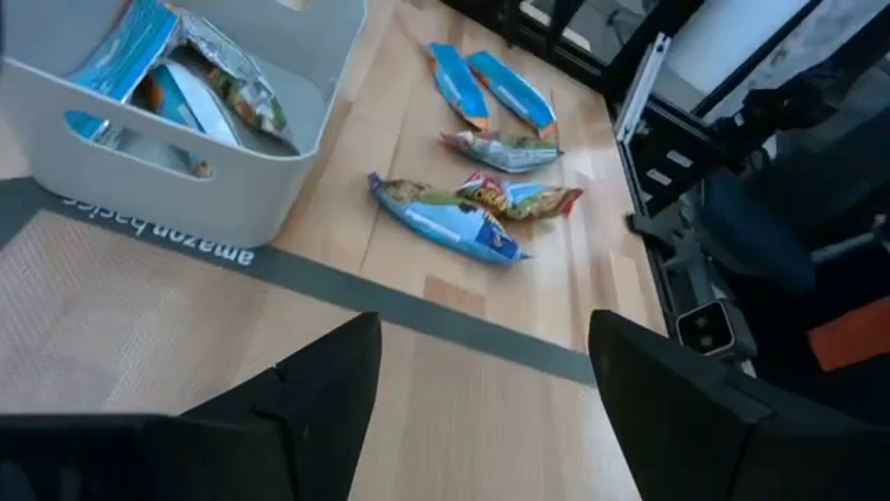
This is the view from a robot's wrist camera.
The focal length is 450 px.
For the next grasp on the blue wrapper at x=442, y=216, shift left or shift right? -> left
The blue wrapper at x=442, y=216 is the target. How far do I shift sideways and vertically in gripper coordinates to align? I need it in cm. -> 1 to the left and 3 down
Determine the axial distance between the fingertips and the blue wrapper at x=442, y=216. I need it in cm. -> 21
